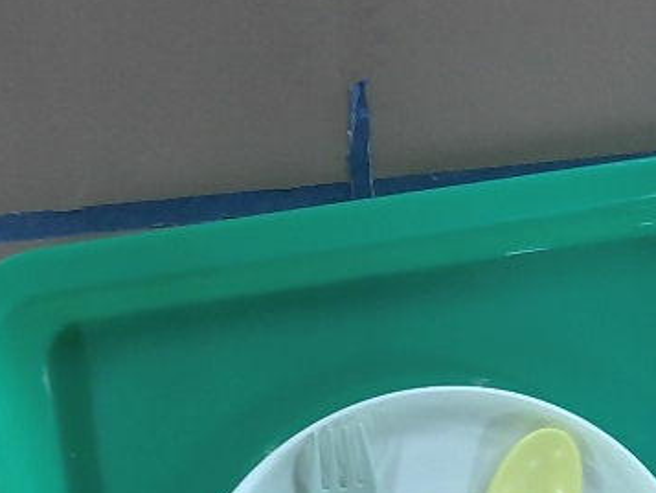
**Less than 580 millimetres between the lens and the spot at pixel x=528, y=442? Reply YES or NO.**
YES

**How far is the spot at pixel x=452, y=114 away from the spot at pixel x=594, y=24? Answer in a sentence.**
distance from the spot at pixel x=452, y=114 to the spot at pixel x=594, y=24 is roughly 62 millimetres

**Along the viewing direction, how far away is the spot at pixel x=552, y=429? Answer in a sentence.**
From the viewpoint of this photo, the spot at pixel x=552, y=429 is 287 millimetres away.

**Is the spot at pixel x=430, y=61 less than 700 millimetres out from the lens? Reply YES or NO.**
YES

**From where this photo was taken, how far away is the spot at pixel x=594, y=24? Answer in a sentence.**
The spot at pixel x=594, y=24 appears at a camera distance of 310 millimetres.

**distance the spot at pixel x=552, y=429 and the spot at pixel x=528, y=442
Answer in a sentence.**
The actual distance between the spot at pixel x=552, y=429 and the spot at pixel x=528, y=442 is close to 10 millimetres.

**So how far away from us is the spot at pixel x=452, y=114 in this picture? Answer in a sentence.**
The spot at pixel x=452, y=114 is at a depth of 309 millimetres.

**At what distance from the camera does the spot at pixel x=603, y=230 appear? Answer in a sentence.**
The spot at pixel x=603, y=230 is at a depth of 300 millimetres.

